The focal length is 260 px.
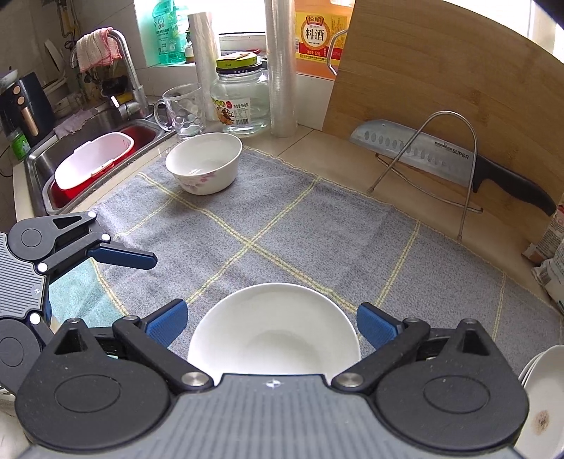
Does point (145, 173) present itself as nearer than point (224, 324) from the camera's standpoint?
No

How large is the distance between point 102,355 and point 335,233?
10.68 inches

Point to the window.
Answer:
[243, 18]

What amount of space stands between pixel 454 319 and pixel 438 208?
169 millimetres

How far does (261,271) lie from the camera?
27.3cm

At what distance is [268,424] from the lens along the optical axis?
1.59 inches

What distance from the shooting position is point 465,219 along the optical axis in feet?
1.00

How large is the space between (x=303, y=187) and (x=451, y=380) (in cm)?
32.3

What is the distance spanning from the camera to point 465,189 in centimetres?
25.5

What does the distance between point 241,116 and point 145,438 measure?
46.5 centimetres

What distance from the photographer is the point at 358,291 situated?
9.90 inches

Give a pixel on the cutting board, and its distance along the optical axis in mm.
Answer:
(440, 77), 222 mm

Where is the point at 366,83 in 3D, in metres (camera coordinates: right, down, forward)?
(0.124, -0.207, 0.283)

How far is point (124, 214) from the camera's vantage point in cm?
34.2

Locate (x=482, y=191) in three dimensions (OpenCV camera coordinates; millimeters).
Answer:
(257, -61, 240)

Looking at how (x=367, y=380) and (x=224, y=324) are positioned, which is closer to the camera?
(x=367, y=380)

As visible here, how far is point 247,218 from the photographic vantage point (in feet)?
1.06

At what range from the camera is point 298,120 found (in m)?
0.47

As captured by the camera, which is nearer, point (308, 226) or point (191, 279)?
point (191, 279)
